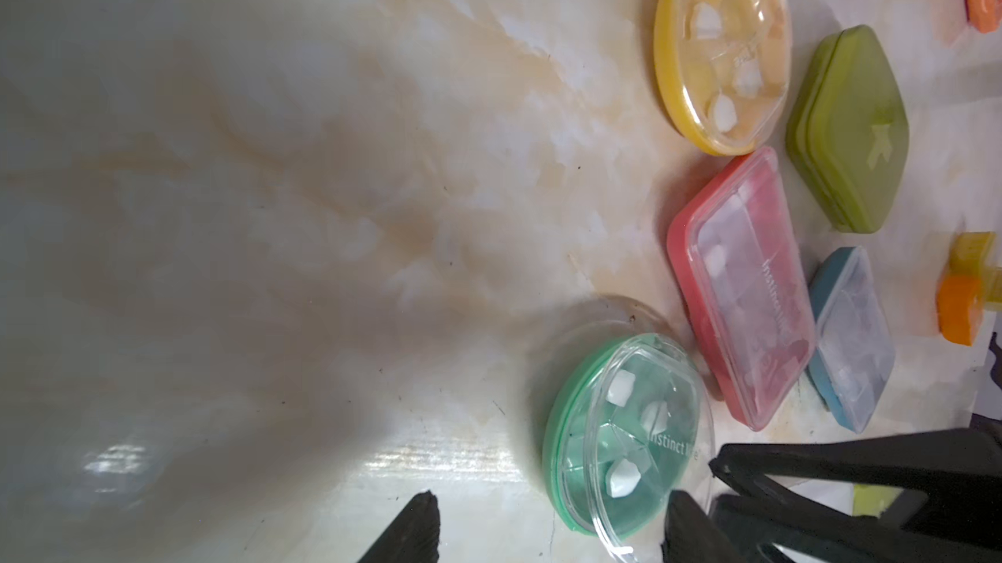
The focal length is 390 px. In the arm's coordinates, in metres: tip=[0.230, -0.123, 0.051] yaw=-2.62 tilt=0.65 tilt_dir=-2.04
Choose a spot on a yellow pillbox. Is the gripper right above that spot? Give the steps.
Yellow pillbox: at (722, 56)
Where the gripper would land: (480, 452)
Offset right in the image ≈ 0.098 m
Offset up in the image ≈ 0.130 m
Image right, in the arm's axes = (cos(yaw), sin(yaw)) = (cos(-2.62), sin(-2.62)) = (-0.867, -0.498)
Image up, in the arm's axes = (-sin(yaw), cos(yaw)) = (0.498, -0.867)
Move = offset right × image right + offset up × image up = 0.098 × (-0.867, -0.498) + 0.130 × (0.498, -0.867) = (-0.020, -0.162) m
New position = tip + move = (0.230, -0.123) + (-0.020, -0.162) = (0.210, -0.285) m
Distance to move = √((-0.020)² + (-0.162)²) = 0.163 m
Lined up (within 0.02 m)? 0.163 ≥ 0.02, so no
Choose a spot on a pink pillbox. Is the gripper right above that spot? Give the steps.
Pink pillbox: at (743, 290)
Where the gripper would land: (480, 452)
Offset right in the image ≈ 0.109 m
Offset up in the image ≈ 0.046 m
Image right, in the arm's axes = (cos(yaw), sin(yaw)) = (cos(-2.62), sin(-2.62)) = (-0.867, -0.498)
Image up, in the arm's axes = (-sin(yaw), cos(yaw)) = (0.498, -0.867)
Move = offset right × image right + offset up × image up = 0.109 × (-0.867, -0.498) + 0.046 × (0.498, -0.867) = (-0.072, -0.094) m
New position = tip + move = (0.230, -0.123) + (-0.072, -0.094) = (0.158, -0.217) m
Distance to move = √((-0.072)² + (-0.094)²) = 0.118 m
Lined up (within 0.02 m)? 0.118 ≥ 0.02, so no
